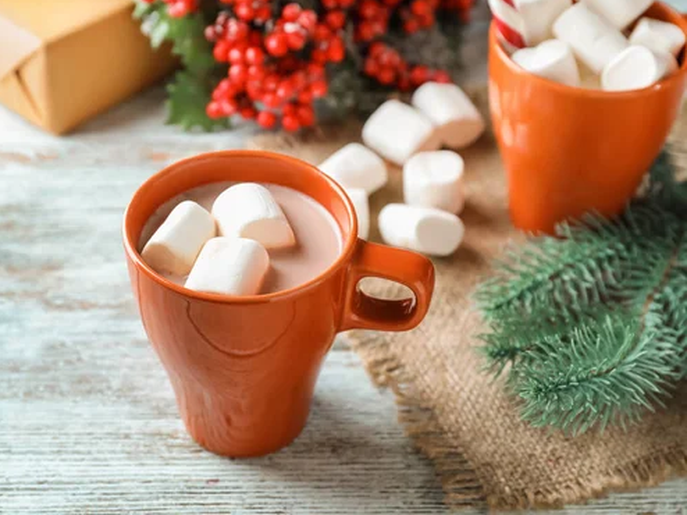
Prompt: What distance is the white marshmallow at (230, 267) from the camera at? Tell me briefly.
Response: It's about 498 mm away.

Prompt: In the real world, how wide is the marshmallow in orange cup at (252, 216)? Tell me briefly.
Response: It's about 21 mm across.

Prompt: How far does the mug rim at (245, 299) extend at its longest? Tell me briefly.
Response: 87 mm or so.

